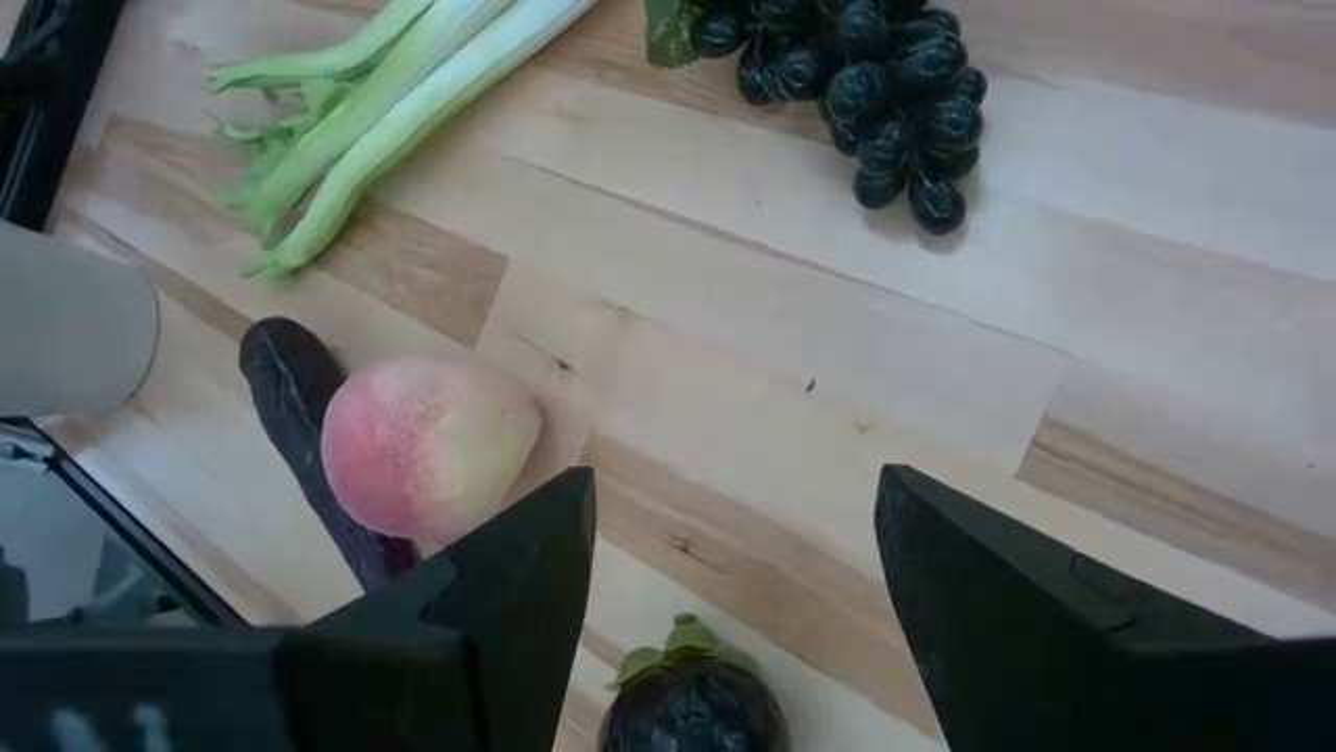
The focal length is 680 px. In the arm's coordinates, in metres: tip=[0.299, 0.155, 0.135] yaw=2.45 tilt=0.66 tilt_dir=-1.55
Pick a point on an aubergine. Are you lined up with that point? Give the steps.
Aubergine: pixel (694, 707)
Going straight down, the gripper lands at: (895, 476)
Gap right in the picture ≈ -0.054 m
Gap up in the picture ≈ -0.071 m
Picture right, in the arm's axes = (cos(yaw), sin(yaw)) = (cos(2.45), sin(2.45)) = (-0.770, 0.638)
Picture up, in the arm's axes = (-sin(yaw), cos(yaw)) = (-0.638, -0.770)
Move = gap right × picture right + gap up × picture up = -0.054 × (-0.770, 0.638) + (-0.071) × (-0.638, -0.770) = (0.087, 0.020) m
Target = tip + move = (0.299, 0.155) + (0.087, 0.020) = (0.386, 0.175) m
Length of the move = √(0.087² + 0.020²) = 0.089 m
Lined up (within 0.02 m)? 0.089 ≥ 0.02, so no
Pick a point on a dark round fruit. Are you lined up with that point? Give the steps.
Dark round fruit: pixel (934, 197)
Going straight down, the gripper lands at: (895, 476)
Gap right in the picture ≈ 0.019 m
Gap up in the picture ≈ 0.092 m
Picture right, in the arm's axes = (cos(yaw), sin(yaw)) = (cos(2.45), sin(2.45)) = (-0.770, 0.638)
Picture up, in the arm's axes = (-sin(yaw), cos(yaw)) = (-0.638, -0.770)
Move = gap right × picture right + gap up × picture up = 0.019 × (-0.770, 0.638) + 0.092 × (-0.638, -0.770) = (-0.073, -0.059) m
Target = tip + move = (0.299, 0.155) + (-0.073, -0.059) = (0.226, 0.096) m
Length of the move = √((-0.073)² + (-0.059)²) = 0.094 m
Lined up (within 0.02 m)? 0.094 ≥ 0.02, so no
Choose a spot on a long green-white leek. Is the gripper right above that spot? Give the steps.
Long green-white leek: pixel (345, 61)
Going straight down, the gripper lands at: (895, 476)
Gap right in the picture ≈ -0.246 m
Gap up in the picture ≈ 0.200 m
Picture right, in the arm's axes = (cos(yaw), sin(yaw)) = (cos(2.45), sin(2.45)) = (-0.770, 0.638)
Picture up, in the arm's axes = (-sin(yaw), cos(yaw)) = (-0.638, -0.770)
Move = gap right × picture right + gap up × picture up = -0.246 × (-0.770, 0.638) + 0.200 × (-0.638, -0.770) = (0.062, -0.311) m
Target = tip + move = (0.299, 0.155) + (0.062, -0.311) = (0.361, -0.156) m
Length of the move = √(0.062² + (-0.311)²) = 0.317 m
Lined up (within 0.02 m)? 0.317 ≥ 0.02, so no
